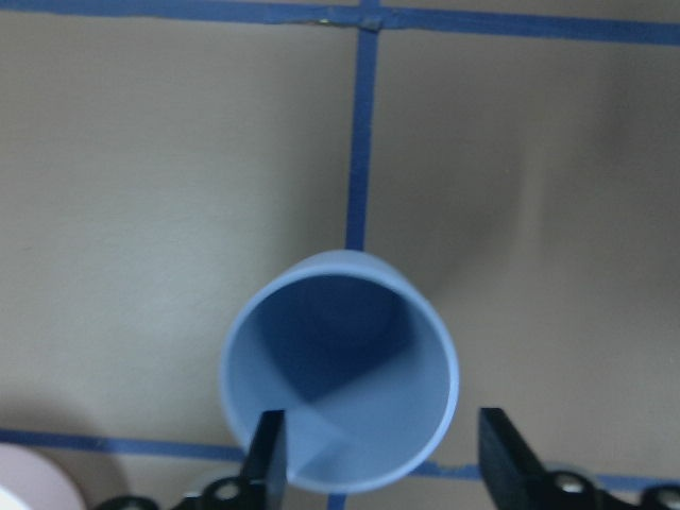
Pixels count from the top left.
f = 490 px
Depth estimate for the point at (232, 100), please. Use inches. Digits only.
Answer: 9.7
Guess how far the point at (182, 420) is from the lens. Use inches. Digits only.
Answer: 11.0
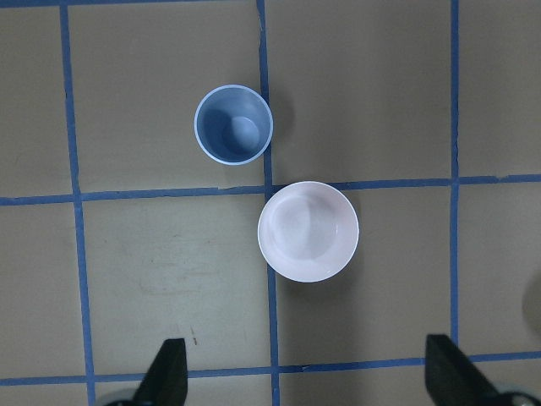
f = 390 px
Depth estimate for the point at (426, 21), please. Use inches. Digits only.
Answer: 19.2
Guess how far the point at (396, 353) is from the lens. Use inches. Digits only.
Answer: 20.4
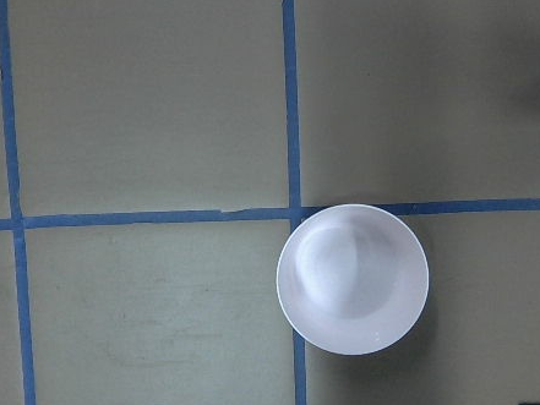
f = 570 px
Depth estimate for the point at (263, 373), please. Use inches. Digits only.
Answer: 19.4
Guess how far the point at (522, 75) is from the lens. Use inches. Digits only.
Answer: 18.2
